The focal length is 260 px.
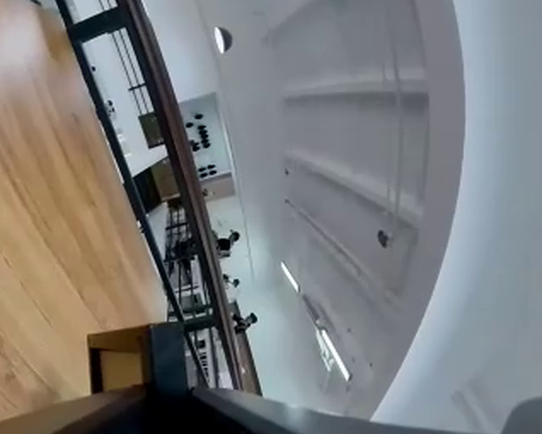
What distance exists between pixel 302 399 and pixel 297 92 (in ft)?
18.604

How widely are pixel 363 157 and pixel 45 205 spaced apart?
13.206 feet

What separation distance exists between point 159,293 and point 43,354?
646 mm

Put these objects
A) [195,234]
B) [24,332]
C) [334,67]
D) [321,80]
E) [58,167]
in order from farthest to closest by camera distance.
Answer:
[321,80], [334,67], [195,234], [58,167], [24,332]

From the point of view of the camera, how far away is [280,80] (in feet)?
16.595

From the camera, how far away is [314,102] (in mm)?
4587

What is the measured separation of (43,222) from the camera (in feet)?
0.823

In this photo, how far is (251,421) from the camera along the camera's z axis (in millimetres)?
65

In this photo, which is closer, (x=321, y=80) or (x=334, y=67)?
(x=334, y=67)

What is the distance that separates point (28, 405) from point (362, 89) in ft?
13.555

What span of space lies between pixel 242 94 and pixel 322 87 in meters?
1.811

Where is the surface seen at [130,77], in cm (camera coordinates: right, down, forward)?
(-252.0, -294.8, 444.3)

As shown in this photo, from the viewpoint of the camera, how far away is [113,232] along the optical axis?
0.506m

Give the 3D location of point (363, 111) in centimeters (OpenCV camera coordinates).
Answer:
(130.5, -142.0, 367.4)

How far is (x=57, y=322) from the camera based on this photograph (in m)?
0.222

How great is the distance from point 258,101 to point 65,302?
5652mm

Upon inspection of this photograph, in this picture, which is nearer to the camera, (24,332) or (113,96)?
(24,332)

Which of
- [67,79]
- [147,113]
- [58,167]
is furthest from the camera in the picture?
[147,113]

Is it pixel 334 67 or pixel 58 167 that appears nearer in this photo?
pixel 58 167

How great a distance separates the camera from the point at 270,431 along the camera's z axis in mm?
60

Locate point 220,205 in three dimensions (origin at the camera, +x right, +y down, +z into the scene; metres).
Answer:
(-1.165, -0.303, 6.187)

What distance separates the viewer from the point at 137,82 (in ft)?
15.027

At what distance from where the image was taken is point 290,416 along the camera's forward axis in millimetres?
68
